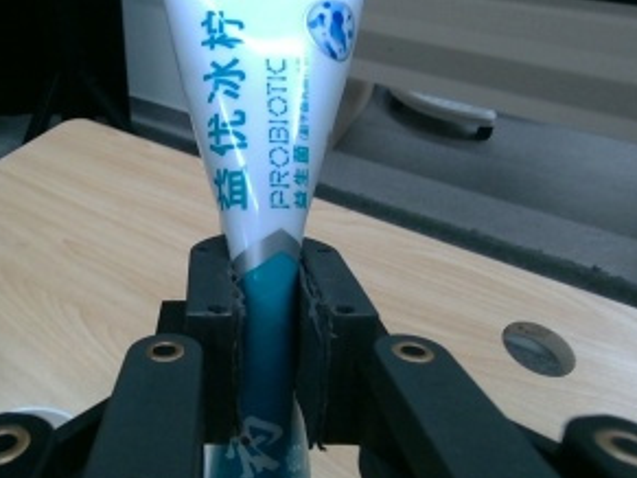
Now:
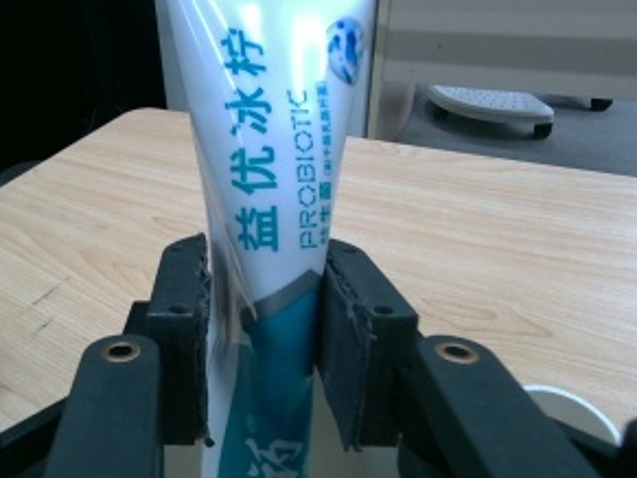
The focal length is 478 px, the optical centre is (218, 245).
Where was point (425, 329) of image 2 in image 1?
hidden
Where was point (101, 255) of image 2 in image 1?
[16, 272]
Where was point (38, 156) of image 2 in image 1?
[0, 111]
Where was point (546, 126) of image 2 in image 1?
[487, 128]
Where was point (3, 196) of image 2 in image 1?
out of view
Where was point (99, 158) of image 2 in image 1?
[31, 172]
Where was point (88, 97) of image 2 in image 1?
[52, 59]
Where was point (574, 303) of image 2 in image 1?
hidden
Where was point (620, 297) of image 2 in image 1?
hidden
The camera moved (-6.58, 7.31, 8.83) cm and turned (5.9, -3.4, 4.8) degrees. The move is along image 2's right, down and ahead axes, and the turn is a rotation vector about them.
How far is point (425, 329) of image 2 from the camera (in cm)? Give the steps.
In image 1: hidden, so can't triangulate
Estimated depth ≈ 24.7 cm
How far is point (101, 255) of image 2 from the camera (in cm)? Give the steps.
In image 1: (16, 272)
Lens distortion: small
Without the rotation = (16, 272) rotated by (-5.9, 3.4, -4.8) degrees = (51, 336)
Parallax in y = 336 − 255 = 81 px
Pixels from centre = 336 − 245 = 91 px
Depth = (focal length × move down − pixels from centre × move ahead) / parallax = (478 × 7.31 − 91 × 8.83) / 81 = (3494.18 − 803.53) / 81 = 2690.65 / 81 = 33.2 cm
